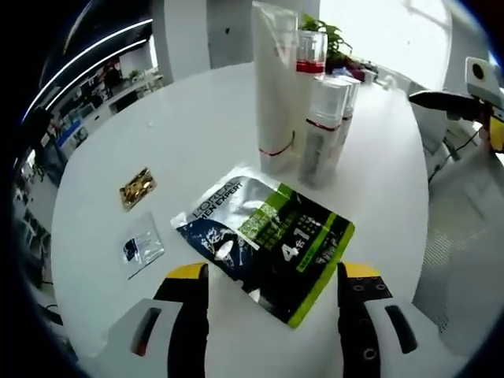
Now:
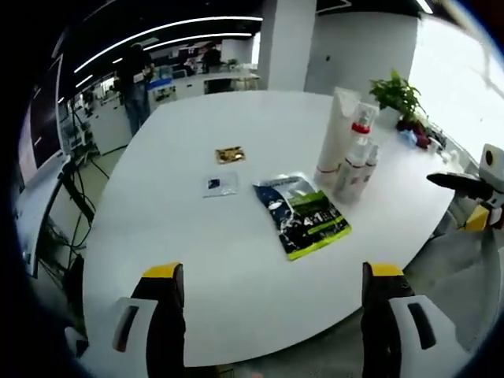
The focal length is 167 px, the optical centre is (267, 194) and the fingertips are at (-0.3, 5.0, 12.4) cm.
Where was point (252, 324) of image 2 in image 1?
out of view
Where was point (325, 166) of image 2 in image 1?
[275, 145]
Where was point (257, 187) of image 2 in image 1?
[184, 229]
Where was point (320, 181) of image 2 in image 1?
[274, 168]
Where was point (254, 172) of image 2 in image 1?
[173, 202]
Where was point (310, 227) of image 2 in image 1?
[298, 260]
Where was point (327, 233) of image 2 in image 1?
[326, 254]
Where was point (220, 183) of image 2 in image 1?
[136, 245]
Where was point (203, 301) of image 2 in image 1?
out of view
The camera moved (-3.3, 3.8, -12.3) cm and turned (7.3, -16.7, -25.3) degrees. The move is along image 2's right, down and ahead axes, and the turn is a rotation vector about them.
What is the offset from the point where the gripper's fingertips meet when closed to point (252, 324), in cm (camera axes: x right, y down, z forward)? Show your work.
In image 1: out of view, so can't triangulate
Estimated depth ≈ 14.5 cm
Right of the camera ≈ -1.7 cm
Down from the camera ≈ 14.7 cm
Offset = (right, down, depth) − fingertips = (-1.7, 14.7, 14.5) − (-0.3, 5.0, 12.4) = (-1.4, 9.7, 2.1) cm
Between the fingers? no
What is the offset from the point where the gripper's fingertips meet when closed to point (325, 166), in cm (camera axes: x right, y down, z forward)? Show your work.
In image 1: (275, 145)
Lens distortion: small
With the camera's turn undone = (275, 145) rotated by (-7.3, 16.7, 25.3) degrees = (341, 183)
Disparity in y = 183 − 166 = 17 px
Pixels from centre = 183 − 194 = -11 px
Depth = (focal length × move down − pixels from centre × move ahead) / disparity = (167 × 3.8 − (-11) × (-12.3)) / 17 = (634.6 − 135.3) / 17 = 499.3 / 17 = 29.4 cm
Right of the camera ≈ 10.7 cm
Down from the camera ≈ -5.1 cm
Offset = (right, down, depth) − fingertips = (10.7, -5.1, 29.4) − (-0.3, 5.0, 12.4) = (11.0, -10.1, 17.0) cm
Between the fingers? no
